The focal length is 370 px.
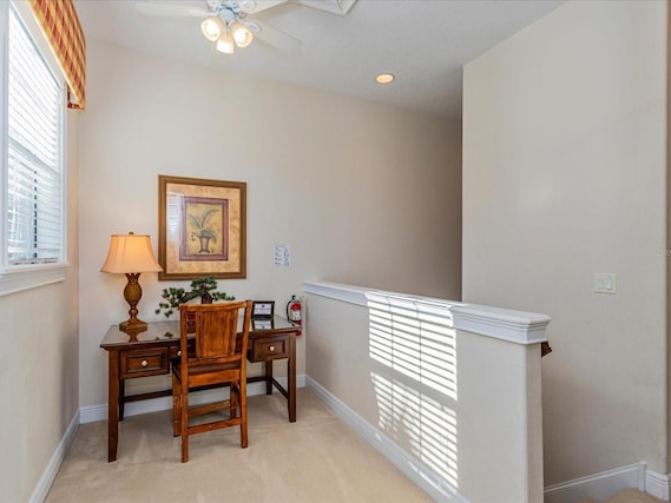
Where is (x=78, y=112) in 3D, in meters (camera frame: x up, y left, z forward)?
(1.03, 1.91, 2.70)

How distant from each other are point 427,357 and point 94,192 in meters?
2.65

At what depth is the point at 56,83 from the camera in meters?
2.18

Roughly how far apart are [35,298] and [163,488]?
3.95ft

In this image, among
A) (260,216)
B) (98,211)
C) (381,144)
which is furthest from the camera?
(381,144)

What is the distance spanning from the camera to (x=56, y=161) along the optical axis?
2253mm

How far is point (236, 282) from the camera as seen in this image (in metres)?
3.27

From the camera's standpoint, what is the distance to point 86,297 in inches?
108

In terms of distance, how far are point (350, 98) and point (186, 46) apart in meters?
1.64

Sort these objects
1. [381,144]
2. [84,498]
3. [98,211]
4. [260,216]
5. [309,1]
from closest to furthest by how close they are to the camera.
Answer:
[84,498]
[309,1]
[98,211]
[260,216]
[381,144]

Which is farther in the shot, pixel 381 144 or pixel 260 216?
pixel 381 144

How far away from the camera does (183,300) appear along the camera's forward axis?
290 centimetres

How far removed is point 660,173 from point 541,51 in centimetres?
117

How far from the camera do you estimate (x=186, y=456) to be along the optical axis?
88.3 inches

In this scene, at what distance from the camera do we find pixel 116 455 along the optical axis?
225cm

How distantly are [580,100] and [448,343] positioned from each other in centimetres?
175

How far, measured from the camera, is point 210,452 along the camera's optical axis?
2.35m

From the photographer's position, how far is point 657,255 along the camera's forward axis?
2004mm

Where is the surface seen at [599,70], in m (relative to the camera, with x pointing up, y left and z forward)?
(1.08, -1.56, 2.24)

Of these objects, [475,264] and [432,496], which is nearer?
[432,496]

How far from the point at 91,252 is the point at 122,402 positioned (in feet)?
3.80

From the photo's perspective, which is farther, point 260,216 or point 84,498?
point 260,216

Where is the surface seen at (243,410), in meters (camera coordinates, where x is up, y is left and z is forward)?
(-1.04, 0.61, 2.41)
